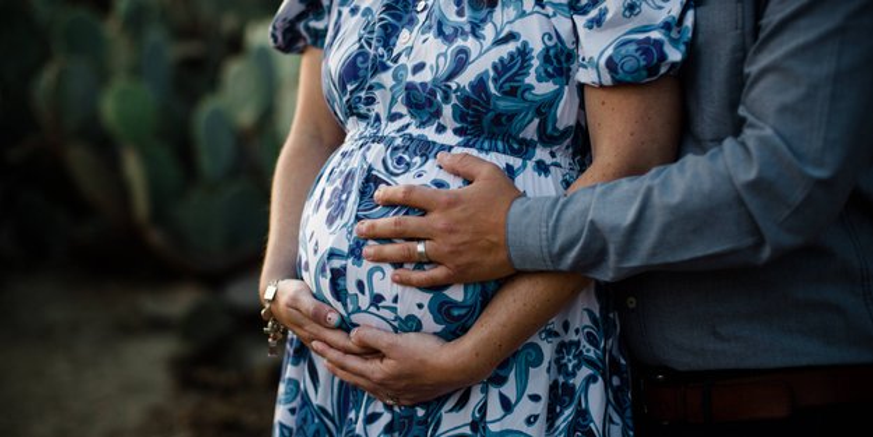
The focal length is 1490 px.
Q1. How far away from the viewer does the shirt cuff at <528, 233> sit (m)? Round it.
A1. 1.6

